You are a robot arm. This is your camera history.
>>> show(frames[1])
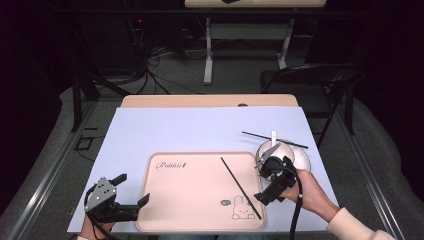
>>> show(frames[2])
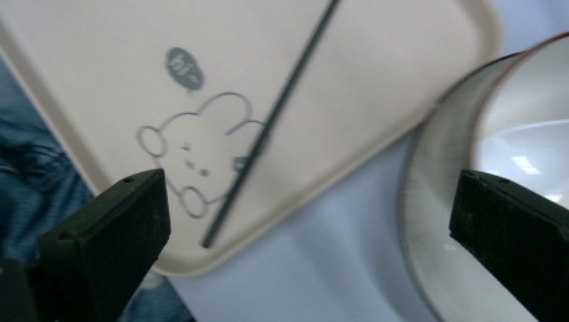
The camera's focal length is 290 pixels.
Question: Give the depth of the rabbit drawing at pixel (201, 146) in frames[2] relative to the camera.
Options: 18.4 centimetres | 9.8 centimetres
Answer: 18.4 centimetres

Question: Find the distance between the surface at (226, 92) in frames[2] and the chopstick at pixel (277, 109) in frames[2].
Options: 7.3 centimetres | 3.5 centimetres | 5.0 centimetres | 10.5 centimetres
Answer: 3.5 centimetres

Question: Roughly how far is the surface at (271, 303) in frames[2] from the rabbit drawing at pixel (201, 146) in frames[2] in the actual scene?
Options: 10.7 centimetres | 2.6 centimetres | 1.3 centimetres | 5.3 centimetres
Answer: 10.7 centimetres

